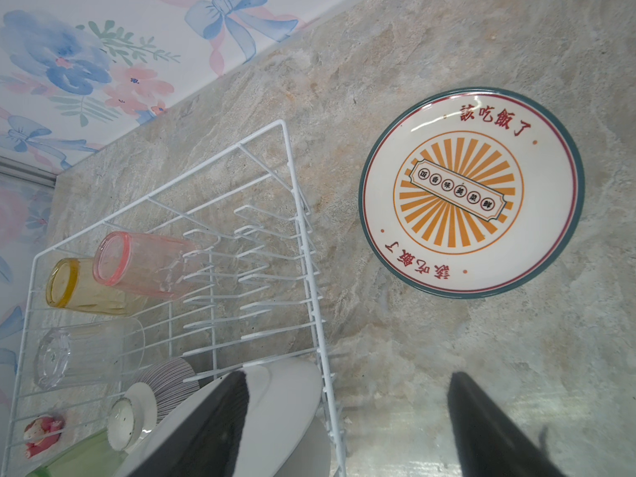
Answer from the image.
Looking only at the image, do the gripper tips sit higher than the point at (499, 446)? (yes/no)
Yes.

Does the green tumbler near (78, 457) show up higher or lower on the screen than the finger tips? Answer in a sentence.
In the frame, the green tumbler near (78, 457) appears lower than the finger tips.

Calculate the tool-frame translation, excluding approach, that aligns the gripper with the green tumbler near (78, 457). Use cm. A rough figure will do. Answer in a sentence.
The sideways and vertical offset from the gripper's axis to the green tumbler near (78, 457) is 30 centimetres to the left and 27 centimetres down.

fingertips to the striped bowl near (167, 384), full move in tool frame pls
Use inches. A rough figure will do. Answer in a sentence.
Measured from the fingertips in the gripper's frame, the striped bowl near (167, 384) lies 8 inches to the left, 8 inches down and 6 inches forward.

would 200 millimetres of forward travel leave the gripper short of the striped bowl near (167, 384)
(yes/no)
No.

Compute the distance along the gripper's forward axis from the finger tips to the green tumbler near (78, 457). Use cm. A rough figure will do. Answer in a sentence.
The remaining forward travel before the fingers are even with the green tumbler near (78, 457) is 11 centimetres.

